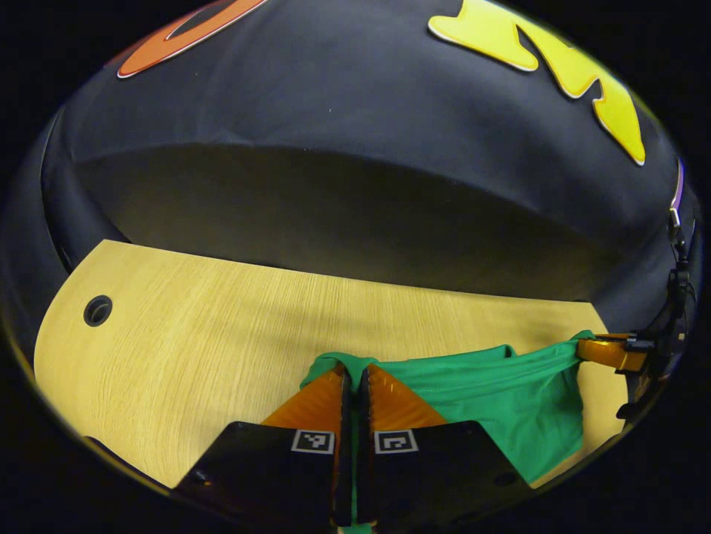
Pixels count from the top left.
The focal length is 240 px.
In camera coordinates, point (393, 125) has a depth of 14.3 cm.
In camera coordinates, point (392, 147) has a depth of 15.8 cm.
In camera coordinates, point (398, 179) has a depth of 18.3 cm.
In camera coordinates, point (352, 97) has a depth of 12.5 cm.
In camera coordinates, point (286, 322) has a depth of 23.9 cm.
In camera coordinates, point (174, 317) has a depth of 20.9 cm.
